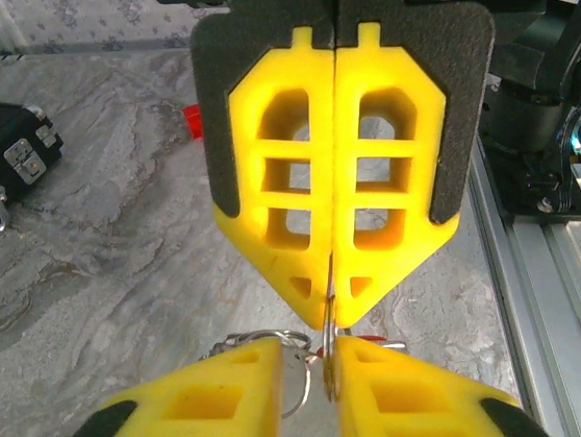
> What is the depth value of pixel <236, 24>?
a) 7.2 centimeters
b) 35.7 centimeters
c) 20.9 centimeters
d) 12.3 centimeters
a) 7.2 centimeters
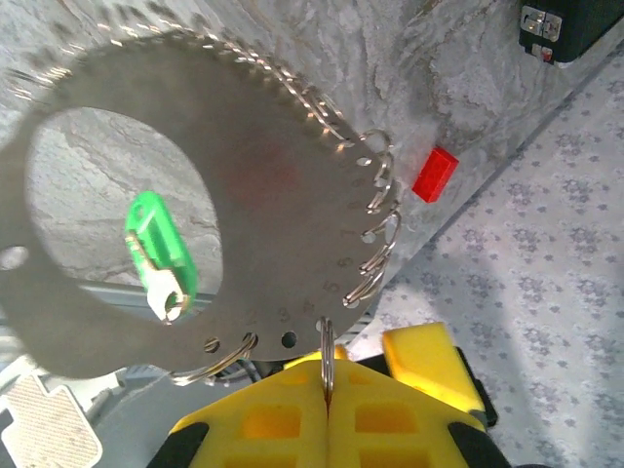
> What is the depth value of pixel <17, 223>?
a) 24.6 centimeters
b) 13.0 centimeters
a) 24.6 centimeters
